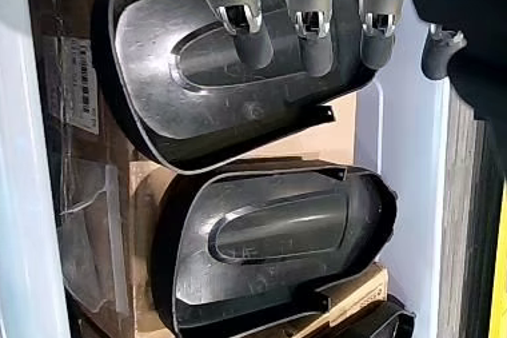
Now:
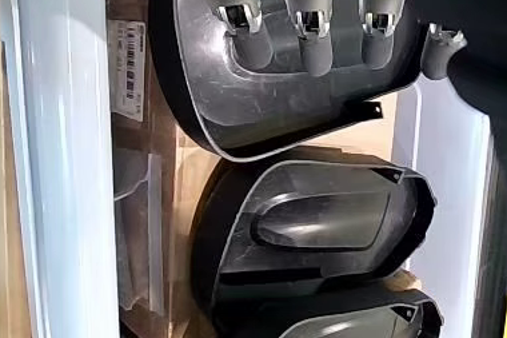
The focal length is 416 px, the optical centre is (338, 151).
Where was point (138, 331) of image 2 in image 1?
[108, 331]
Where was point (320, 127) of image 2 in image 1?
[275, 133]
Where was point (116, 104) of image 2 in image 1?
[75, 118]
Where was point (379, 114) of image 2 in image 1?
[331, 117]
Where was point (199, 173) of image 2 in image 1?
[154, 182]
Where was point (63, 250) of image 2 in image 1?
[5, 270]
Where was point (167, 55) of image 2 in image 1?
[110, 75]
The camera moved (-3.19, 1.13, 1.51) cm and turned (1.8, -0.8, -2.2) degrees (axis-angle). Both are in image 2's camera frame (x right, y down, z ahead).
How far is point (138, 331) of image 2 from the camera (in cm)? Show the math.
Same point in image 1: (108, 331)
Lens distortion: small
Without the rotation = (108, 331) rotated by (-1.8, 0.8, 2.2) degrees = (105, 336)
Shift in x = 105 - 138 = -33 px
Pixels from centre = 105 - 338 = -233 px
Depth = (focal length * move right - pixels from centre * move ahead) / shift = (416 * (-3.19) - (-233) * 1.51) / (-33) = (-1327.04 - (-351.83)) / (-33) = -975.21 / (-33) = 29.6 cm
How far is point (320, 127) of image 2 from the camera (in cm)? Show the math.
Same point in image 1: (275, 133)
Lens distortion: small
Without the rotation = (275, 133) rotated by (-1.8, 0.8, 2.2) degrees = (281, 144)
Shift in x = 281 - 320 = -39 px
Pixels from centre = 281 - 338 = -57 px
Depth = (focal length * move right - pixels from centre * move ahead) / shift = (416 * (-3.19) - (-57) * 1.51) / (-39) = (-1327.04 - (-86.07)) / (-39) = -1240.97 / (-39) = 31.8 cm
